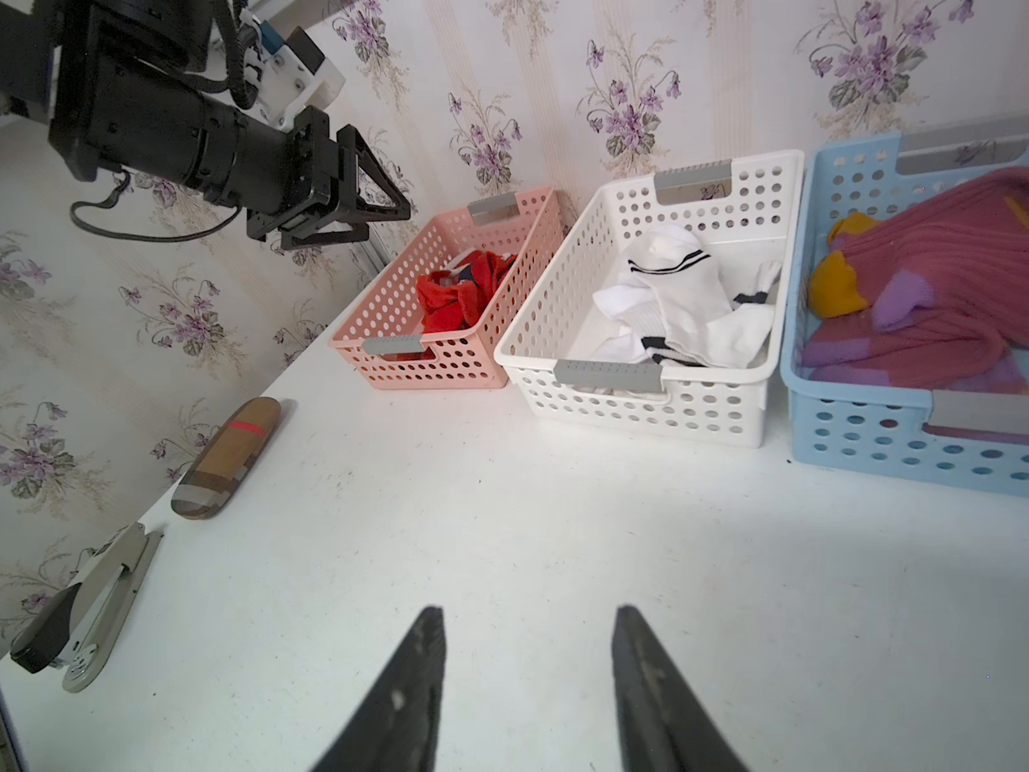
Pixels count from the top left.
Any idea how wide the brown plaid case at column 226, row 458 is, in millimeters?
56 mm
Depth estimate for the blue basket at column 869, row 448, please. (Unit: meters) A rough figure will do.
0.26 m
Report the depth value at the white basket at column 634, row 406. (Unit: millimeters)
331 mm
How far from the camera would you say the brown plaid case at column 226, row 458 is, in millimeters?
511 mm
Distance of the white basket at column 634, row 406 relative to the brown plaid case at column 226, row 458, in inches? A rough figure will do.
19 in
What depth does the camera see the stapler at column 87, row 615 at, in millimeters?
411 mm
